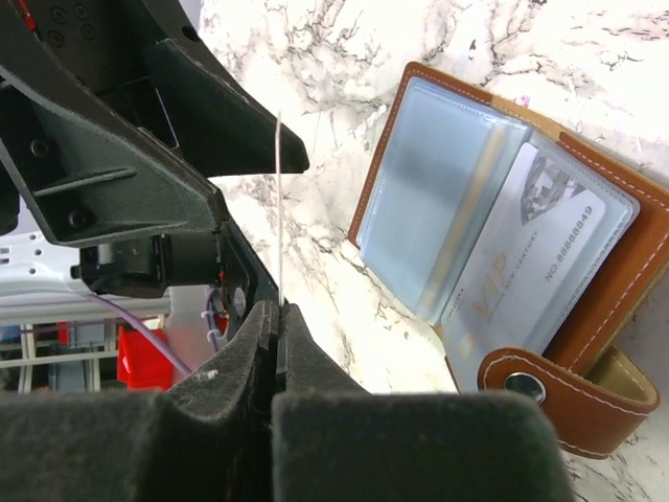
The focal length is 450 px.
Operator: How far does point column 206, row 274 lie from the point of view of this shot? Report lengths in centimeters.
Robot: 48.2
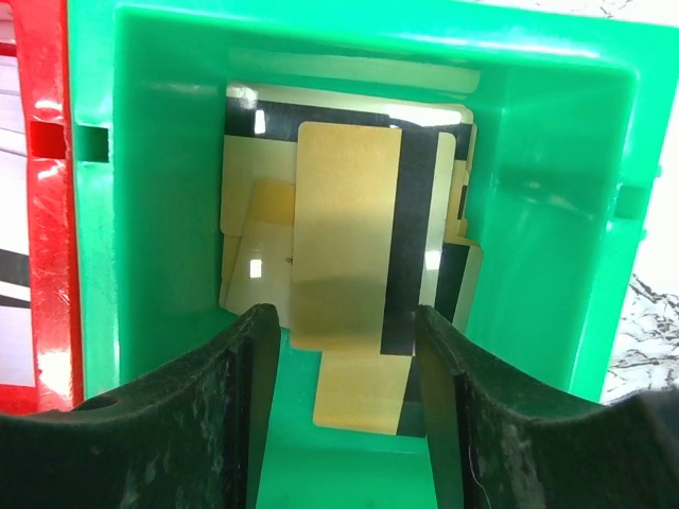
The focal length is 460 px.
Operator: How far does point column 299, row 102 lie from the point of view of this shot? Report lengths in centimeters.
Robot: 15.6
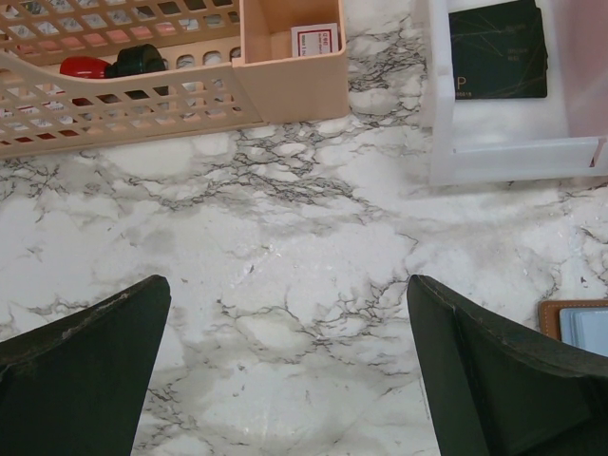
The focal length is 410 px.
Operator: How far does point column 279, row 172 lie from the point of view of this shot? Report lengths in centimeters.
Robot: 33.0
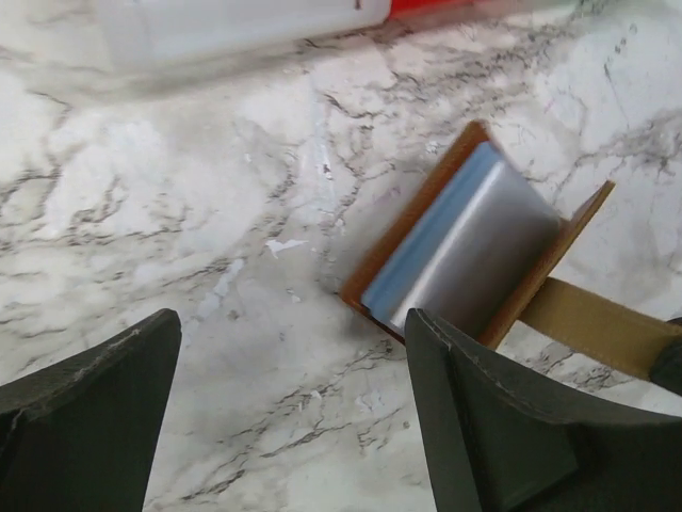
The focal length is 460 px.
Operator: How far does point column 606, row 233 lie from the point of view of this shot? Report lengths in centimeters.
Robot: 29.2
